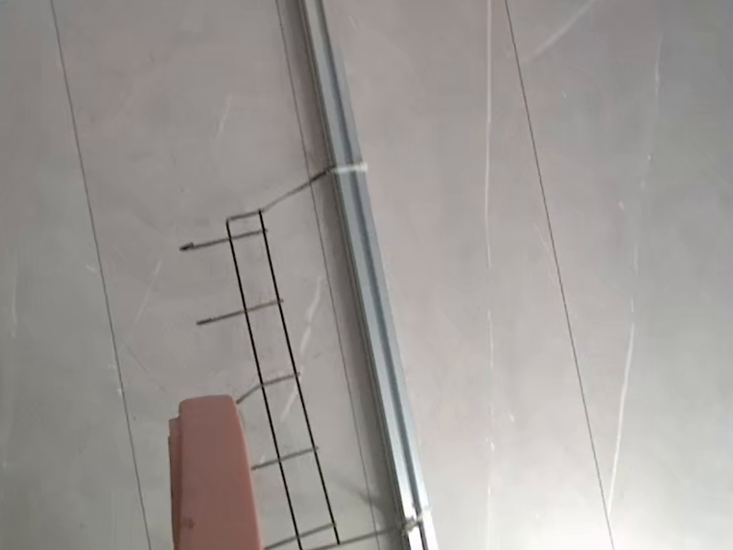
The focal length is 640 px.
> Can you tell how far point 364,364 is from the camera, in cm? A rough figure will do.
74 cm
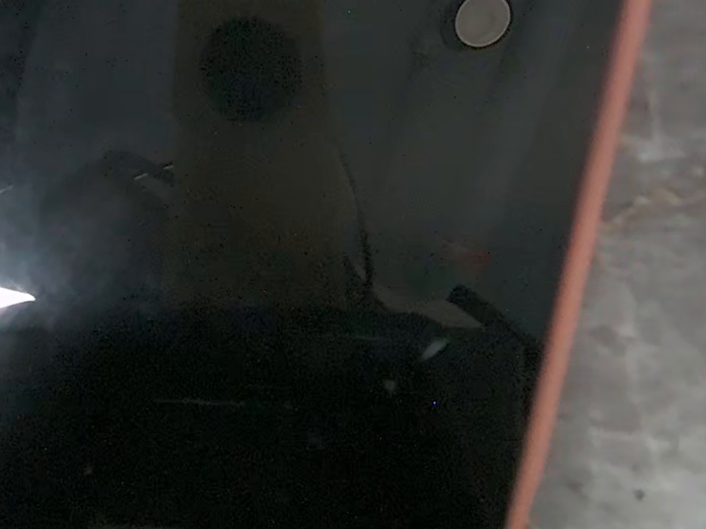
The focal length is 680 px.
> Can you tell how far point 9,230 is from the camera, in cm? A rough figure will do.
7 cm
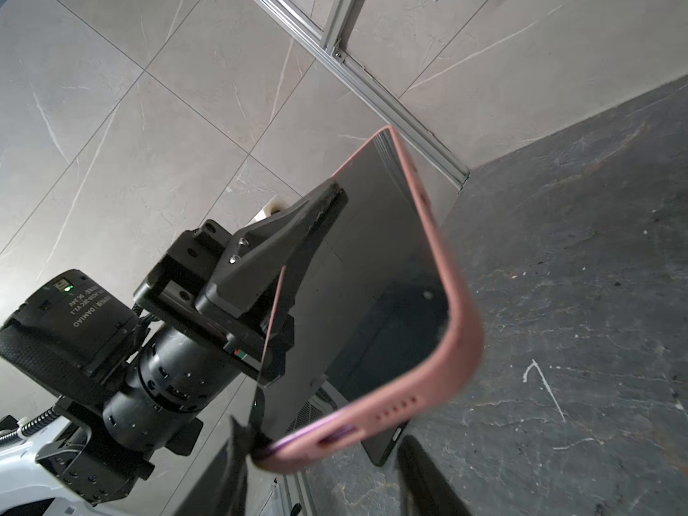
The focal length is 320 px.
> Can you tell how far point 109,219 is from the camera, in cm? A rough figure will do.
60 cm
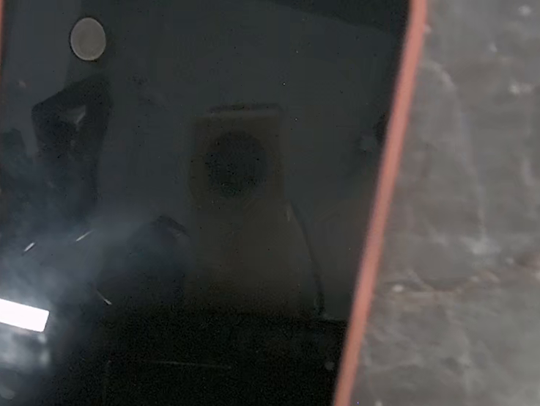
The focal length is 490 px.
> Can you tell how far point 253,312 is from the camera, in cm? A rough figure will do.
10 cm
